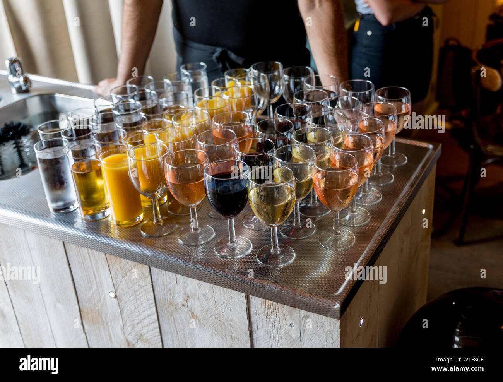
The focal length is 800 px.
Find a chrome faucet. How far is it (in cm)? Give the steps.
Pixel: (17, 76)
Edge pixels: (10, 57), (23, 92)
Size in pixels = √((23 − 10)² + (92 − 57)²) = 37 px
True size ≈ 8.5 cm
Depth = focal length × true size / size in pixels = 800 × 8.5 / 37 = 183.8 cm
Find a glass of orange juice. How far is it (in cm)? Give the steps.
Pixel: (150, 184)
Edge pixels: (144, 144), (159, 236)
Size in pixels = √((159 − 144)² + (236 − 144)²) = 93 px
True size ≈ 14.2 cm
Depth = focal length × true size / size in pixels = 800 × 14.2 / 93 = 122.2 cm
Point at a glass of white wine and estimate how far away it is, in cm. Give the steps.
Pixel: (273, 209)
Edge pixels: (270, 165), (276, 266)
Size in pixels = √((276 − 270)² + (266 − 165)²) = 101 px
True size ≈ 14.2 cm
Depth = focal length × true size / size in pixels = 800 × 14.2 / 101 = 112.5 cm
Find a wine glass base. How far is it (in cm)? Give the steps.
Pixel: (276, 256)
Edge pixels: (256, 257), (295, 254)
Size in pixels = √((295 − 256)² + (257 − 254)²) = 39 px
True size ≈ 5.6 cm
Depth = focal length × true size / size in pixels = 800 × 5.6 / 39 = 114.9 cm
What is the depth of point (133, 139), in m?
1.303
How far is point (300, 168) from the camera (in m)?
1.162
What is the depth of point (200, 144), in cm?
124.6
